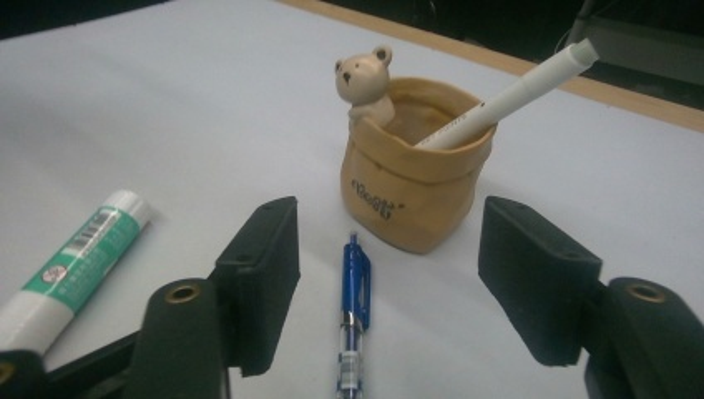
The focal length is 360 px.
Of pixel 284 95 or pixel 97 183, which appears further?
pixel 284 95

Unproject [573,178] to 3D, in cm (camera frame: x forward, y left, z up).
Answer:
(27.3, -16.9, 1.7)

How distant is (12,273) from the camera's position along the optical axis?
0.670 feet

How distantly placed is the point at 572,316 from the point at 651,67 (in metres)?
1.807

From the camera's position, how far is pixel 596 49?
1.457 meters

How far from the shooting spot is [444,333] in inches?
7.26

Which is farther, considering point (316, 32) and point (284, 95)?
point (316, 32)

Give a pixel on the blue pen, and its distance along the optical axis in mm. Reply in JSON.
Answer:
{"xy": [354, 316], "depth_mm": 181}

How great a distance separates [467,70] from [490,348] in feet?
1.046

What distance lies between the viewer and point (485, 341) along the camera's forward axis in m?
0.181

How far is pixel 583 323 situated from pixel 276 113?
0.303 meters

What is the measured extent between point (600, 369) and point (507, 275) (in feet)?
0.087

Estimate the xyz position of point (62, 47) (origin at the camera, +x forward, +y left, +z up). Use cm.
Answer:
(41.8, 34.0, 18.0)

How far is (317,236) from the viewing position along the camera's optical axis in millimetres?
228

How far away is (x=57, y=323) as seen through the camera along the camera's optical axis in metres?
0.170

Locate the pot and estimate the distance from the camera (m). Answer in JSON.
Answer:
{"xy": [415, 192], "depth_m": 0.185}

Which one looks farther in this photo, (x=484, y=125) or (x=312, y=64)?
(x=312, y=64)

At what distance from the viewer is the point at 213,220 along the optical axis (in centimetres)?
23.6

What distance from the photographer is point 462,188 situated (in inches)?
7.44
